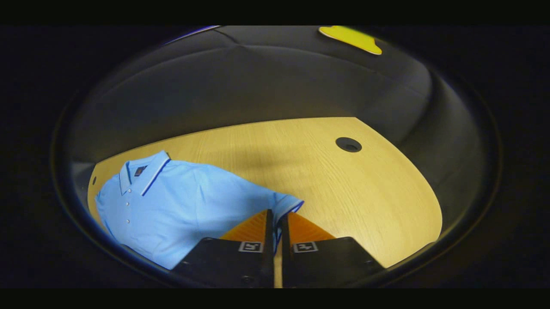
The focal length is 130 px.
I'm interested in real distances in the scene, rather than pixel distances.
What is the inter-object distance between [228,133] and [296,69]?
213mm

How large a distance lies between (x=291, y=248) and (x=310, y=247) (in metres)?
0.012

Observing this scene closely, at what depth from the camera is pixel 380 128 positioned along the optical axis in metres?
0.347

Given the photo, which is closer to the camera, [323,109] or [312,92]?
[312,92]

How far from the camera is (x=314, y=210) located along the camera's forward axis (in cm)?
15.0

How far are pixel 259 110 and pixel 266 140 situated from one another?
0.307ft

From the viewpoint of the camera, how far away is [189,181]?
0.574 ft

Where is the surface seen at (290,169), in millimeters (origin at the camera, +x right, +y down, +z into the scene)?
(23, 7, 197)

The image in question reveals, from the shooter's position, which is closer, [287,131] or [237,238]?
[237,238]

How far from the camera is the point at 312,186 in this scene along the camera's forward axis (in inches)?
6.91

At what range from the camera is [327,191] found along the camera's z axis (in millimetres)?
167

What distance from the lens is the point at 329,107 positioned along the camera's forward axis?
0.290m

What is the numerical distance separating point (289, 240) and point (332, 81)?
13.04 inches

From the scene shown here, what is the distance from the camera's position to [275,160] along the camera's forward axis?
210mm

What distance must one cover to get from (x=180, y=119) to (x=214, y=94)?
0.109 metres

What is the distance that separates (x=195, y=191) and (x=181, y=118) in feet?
0.664

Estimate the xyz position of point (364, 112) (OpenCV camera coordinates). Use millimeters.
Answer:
(291, -195, 306)

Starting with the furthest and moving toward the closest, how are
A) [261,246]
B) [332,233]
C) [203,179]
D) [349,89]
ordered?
1. [349,89]
2. [203,179]
3. [332,233]
4. [261,246]

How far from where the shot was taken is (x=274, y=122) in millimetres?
288

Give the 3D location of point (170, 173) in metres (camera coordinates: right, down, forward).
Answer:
(-0.196, 0.018, 0.179)

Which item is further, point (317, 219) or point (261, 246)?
point (317, 219)

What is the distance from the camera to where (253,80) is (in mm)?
192

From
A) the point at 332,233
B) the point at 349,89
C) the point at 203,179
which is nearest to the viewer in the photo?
the point at 332,233
